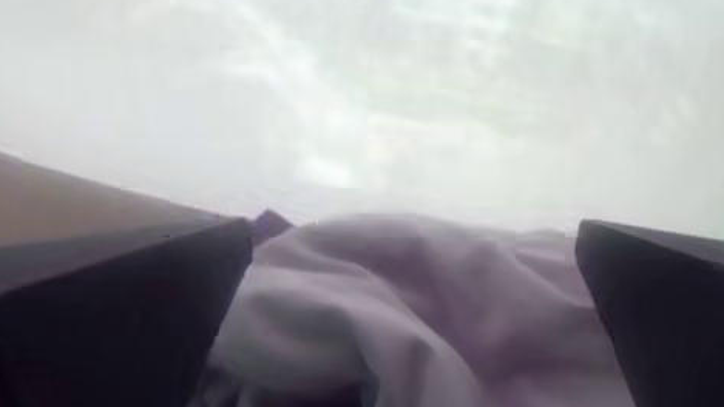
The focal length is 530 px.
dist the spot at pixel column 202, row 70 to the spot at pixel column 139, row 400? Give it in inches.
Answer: That's roughly 21.2 in.
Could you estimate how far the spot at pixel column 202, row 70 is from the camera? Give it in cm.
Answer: 56.2 cm, roughly.
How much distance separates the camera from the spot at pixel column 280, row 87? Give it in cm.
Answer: About 55.6 cm from the camera.
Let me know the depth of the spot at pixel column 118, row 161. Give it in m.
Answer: Maybe 0.711 m.
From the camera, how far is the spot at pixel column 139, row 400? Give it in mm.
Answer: The spot at pixel column 139, row 400 sits about 74 mm away.
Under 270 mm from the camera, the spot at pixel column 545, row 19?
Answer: No.
